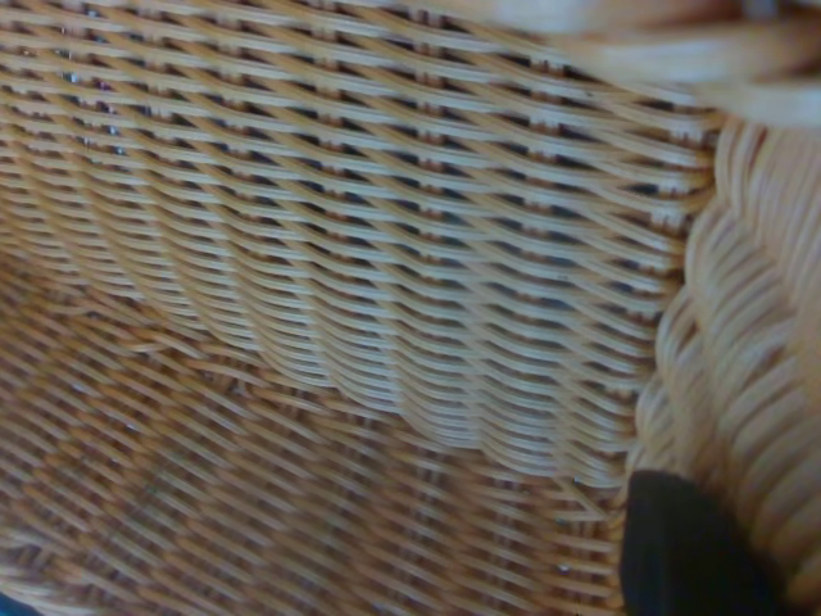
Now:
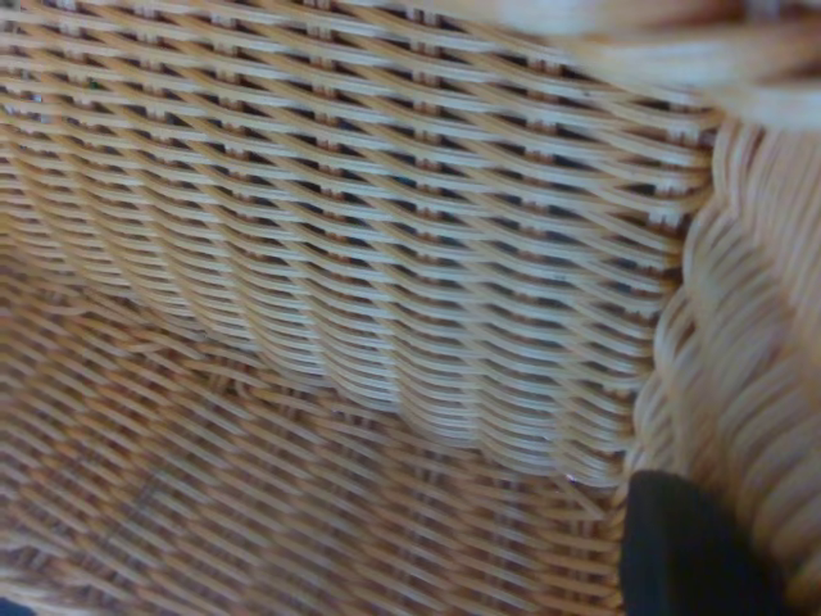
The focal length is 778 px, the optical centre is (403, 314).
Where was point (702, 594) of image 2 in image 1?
on the gripper
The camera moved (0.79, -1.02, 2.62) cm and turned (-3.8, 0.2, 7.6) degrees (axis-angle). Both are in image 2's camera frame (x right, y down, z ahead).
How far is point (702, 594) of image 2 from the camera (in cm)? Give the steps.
Match in image 1: it moves with the camera, so can't triangulate
Depth by eye: about 8.8 cm
